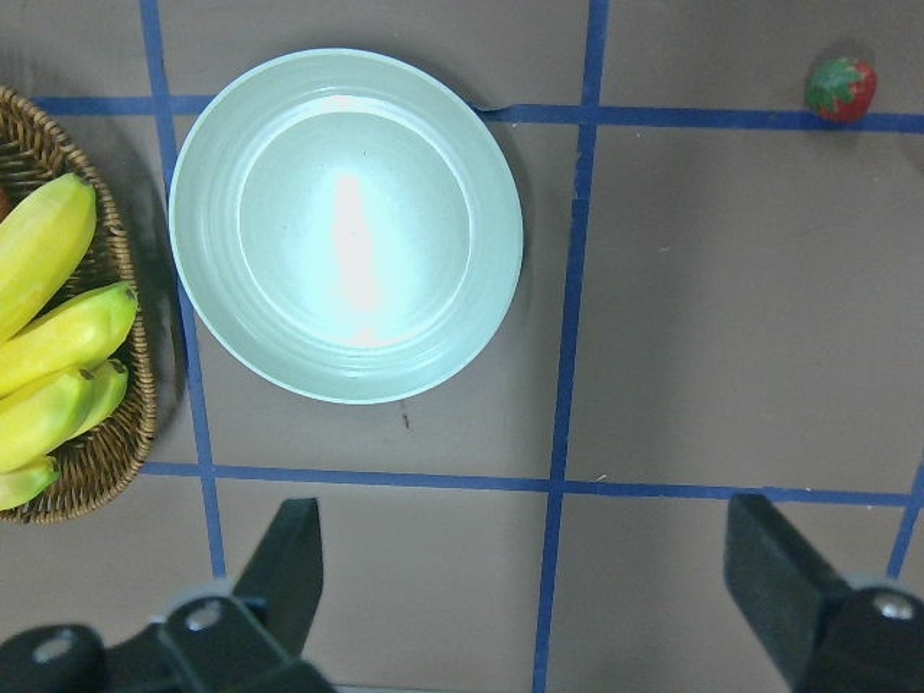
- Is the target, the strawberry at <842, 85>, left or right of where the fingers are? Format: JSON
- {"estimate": "right"}
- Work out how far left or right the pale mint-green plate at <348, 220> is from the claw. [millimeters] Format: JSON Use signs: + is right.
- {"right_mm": -89}
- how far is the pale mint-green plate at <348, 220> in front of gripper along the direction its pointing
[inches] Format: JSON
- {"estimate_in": 9.6}
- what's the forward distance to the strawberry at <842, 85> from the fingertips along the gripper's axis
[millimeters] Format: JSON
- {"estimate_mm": 208}
